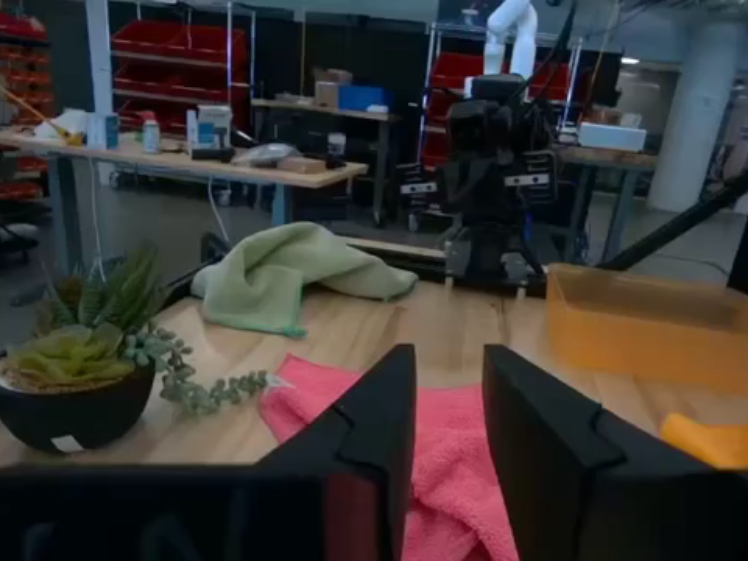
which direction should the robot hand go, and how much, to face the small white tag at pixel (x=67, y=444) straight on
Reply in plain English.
Correction is 23.9 cm to the left and 15.6 cm down.

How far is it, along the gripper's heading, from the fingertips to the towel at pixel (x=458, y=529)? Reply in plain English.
The towel at pixel (x=458, y=529) is 14.2 cm ahead.

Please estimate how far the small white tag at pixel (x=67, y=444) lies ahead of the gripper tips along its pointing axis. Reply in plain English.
About 17.7 cm, forward only.

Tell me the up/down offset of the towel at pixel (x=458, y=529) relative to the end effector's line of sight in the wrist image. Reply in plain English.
18.9 cm down in the wrist view.

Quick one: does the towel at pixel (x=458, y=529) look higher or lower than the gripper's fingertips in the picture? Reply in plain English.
The towel at pixel (x=458, y=529) is lower in the picture.

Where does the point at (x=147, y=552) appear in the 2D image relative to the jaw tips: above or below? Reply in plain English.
In the 2D image, the point at (x=147, y=552) is below the jaw tips.

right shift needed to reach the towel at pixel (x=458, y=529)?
yep

